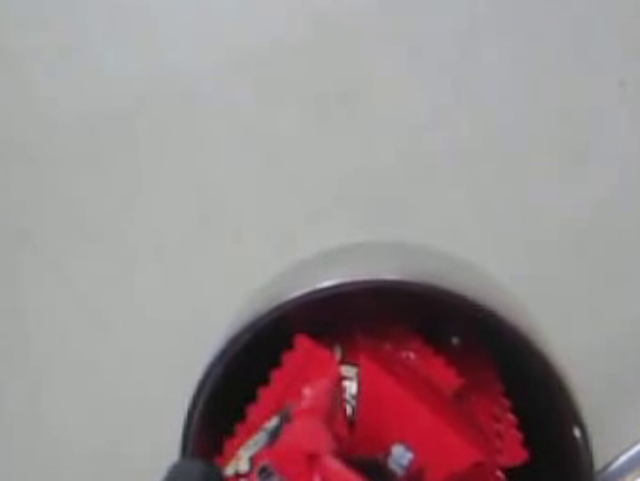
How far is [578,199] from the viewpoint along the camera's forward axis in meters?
0.23

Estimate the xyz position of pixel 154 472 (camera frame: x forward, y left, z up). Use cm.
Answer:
(23.6, 4.2, -6.0)

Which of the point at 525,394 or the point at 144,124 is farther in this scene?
the point at 144,124

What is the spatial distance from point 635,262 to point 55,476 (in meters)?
0.15

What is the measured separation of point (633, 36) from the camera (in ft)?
0.74

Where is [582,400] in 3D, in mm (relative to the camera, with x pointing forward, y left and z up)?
(227, -63, -39)

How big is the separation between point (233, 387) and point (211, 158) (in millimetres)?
87

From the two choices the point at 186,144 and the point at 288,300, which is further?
the point at 186,144

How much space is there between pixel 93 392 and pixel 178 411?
2.3cm

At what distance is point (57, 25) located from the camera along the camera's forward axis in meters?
0.24

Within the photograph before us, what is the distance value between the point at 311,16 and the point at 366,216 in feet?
0.17

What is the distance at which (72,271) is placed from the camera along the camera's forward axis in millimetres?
237

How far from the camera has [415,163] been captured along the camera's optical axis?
0.23 meters

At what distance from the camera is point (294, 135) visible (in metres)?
0.23

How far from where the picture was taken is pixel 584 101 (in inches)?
8.95

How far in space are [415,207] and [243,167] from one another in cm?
4.4

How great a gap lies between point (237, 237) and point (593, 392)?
95 millimetres

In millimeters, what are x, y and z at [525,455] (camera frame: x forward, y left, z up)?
(167, -37, -38)

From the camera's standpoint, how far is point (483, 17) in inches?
9.01

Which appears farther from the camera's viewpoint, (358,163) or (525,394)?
(358,163)

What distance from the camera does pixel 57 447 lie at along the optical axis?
0.780 ft
